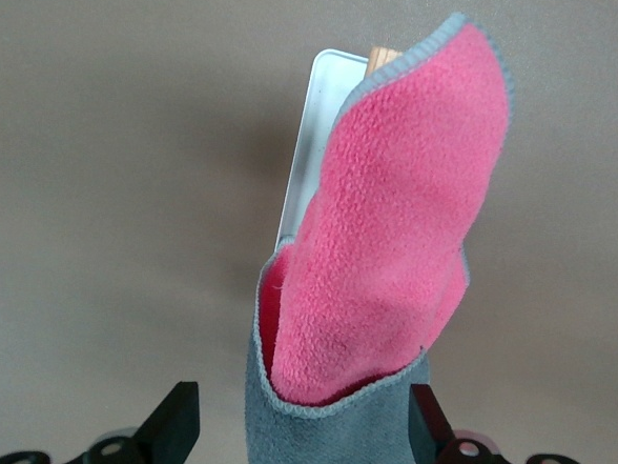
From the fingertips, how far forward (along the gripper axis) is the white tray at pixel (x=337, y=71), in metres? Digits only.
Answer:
0.091
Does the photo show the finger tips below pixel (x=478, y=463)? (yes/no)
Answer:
No.
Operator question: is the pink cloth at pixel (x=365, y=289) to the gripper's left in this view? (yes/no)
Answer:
No.
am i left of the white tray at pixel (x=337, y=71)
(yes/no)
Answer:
Yes.
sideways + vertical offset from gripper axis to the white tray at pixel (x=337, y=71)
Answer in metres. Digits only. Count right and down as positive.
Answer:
0.015, -0.156
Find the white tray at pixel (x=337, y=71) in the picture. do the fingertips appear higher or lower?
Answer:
Lower.
